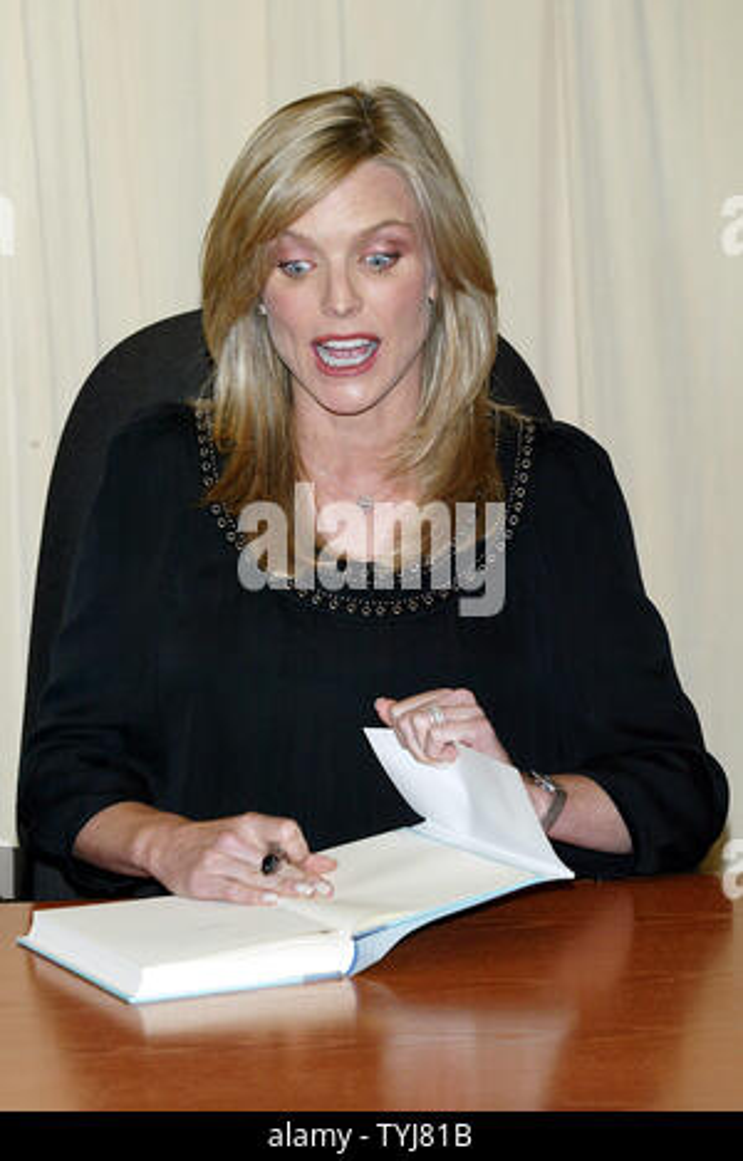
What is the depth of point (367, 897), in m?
1.562
